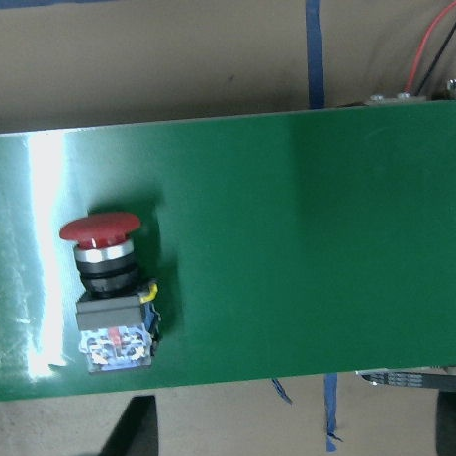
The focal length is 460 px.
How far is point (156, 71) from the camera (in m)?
0.297
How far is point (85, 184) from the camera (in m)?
0.243
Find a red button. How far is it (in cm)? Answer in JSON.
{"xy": [105, 229], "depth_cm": 22.7}
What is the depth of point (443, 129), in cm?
24.2
